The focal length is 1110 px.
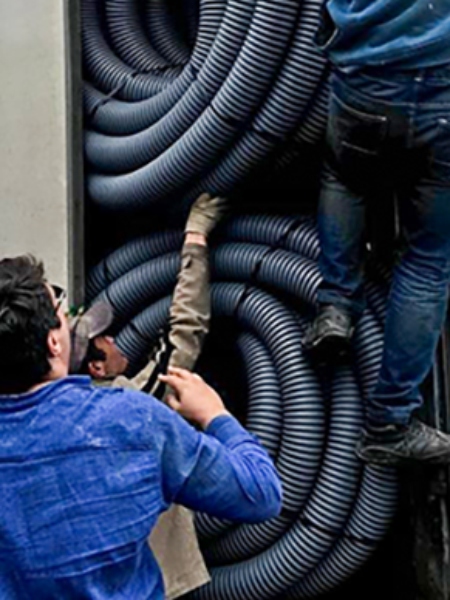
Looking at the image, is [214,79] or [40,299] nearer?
[40,299]

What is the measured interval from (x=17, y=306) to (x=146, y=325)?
1290 millimetres

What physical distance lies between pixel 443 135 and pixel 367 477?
86cm

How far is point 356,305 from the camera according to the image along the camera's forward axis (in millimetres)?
2807

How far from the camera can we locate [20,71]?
10.3 feet

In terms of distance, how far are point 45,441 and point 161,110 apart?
1.48 metres

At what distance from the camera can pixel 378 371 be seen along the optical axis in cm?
275

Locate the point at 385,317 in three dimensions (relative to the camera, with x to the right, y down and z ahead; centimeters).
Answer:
(40, 4, 276)

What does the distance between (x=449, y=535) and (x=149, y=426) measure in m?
1.18

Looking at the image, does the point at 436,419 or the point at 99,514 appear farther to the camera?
the point at 436,419

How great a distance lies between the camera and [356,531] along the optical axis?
2797 mm

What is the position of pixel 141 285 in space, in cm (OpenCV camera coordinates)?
(-24, -4, 317)

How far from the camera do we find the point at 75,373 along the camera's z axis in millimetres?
3058

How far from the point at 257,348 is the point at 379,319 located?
0.35 meters

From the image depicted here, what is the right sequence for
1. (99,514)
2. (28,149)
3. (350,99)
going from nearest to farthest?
(99,514) → (350,99) → (28,149)

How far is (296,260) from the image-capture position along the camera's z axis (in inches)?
117

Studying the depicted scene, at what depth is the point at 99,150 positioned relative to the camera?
3.18 meters

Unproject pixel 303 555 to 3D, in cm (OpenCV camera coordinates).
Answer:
(20, 63, 284)

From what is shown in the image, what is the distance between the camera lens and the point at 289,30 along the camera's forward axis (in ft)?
9.28

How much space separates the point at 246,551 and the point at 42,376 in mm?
1224

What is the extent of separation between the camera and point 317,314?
2.81 meters

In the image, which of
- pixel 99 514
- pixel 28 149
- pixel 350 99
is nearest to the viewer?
pixel 99 514
